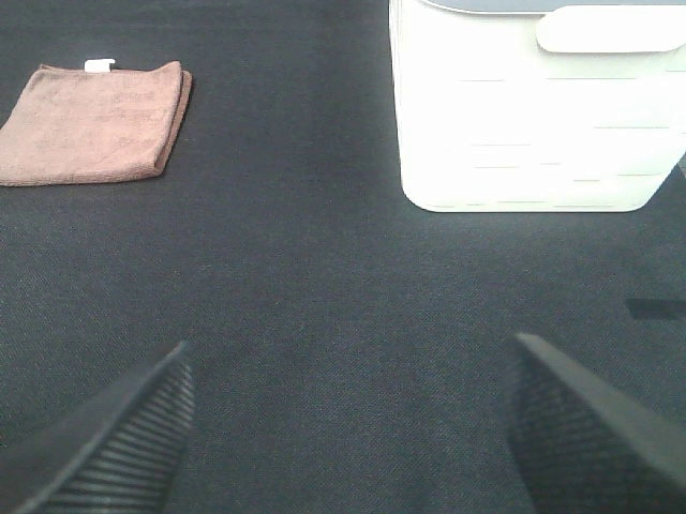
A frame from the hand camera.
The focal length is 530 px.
Do you think the surface at (537, 281) or the surface at (312, 16) is closer to the camera? Tell me briefly. I'd say the surface at (537, 281).
the surface at (637, 166) further than 60cm from cam No
How far into the scene is the surface at (295, 332), counting from the camera? Use cm. A rough figure will do. Tell me briefly. It's about 40cm away.
In this picture, how far from the camera is the surface at (355, 362)? Use cm. A rough figure will do. Tell me briefly. Maybe 38cm.
From where the camera stands, is the surface at (12, 42) or the surface at (595, 179) closer? Tell me briefly. The surface at (595, 179), by the look of it.
need distance the surface at (637, 166) to the surface at (12, 42)
Use cm. A rough figure will do. Tell me briefly. Roughly 68cm in a straight line.
